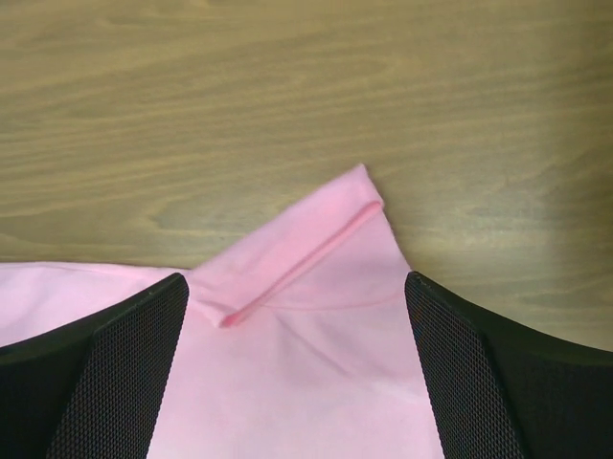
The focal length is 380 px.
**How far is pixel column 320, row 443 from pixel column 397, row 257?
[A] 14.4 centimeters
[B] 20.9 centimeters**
[A]

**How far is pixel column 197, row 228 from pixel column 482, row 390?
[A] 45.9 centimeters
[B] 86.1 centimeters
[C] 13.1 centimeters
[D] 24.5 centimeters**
[D]

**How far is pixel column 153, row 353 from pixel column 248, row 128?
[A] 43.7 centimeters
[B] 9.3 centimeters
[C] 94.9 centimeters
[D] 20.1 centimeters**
[D]

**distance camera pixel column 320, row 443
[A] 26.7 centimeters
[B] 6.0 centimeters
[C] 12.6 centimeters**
[A]

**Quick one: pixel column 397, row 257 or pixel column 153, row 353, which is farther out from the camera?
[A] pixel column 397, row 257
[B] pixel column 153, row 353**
[A]

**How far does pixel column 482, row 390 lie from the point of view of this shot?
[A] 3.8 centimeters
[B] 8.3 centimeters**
[B]

